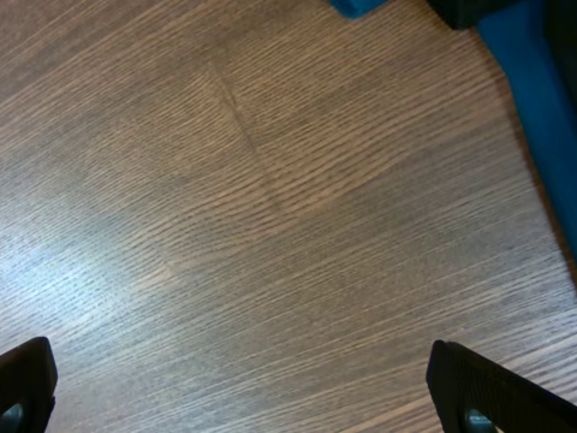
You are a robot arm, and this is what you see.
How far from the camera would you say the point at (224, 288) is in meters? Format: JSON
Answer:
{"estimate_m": 0.224}
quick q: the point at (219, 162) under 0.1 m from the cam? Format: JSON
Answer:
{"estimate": false}
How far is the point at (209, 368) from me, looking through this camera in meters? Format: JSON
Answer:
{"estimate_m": 0.228}
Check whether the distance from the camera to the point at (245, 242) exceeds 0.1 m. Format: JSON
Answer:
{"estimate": true}
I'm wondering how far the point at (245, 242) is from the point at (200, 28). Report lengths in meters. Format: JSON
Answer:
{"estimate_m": 0.124}
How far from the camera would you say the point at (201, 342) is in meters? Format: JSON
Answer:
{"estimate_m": 0.227}
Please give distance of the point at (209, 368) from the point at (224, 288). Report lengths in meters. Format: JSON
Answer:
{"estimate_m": 0.050}
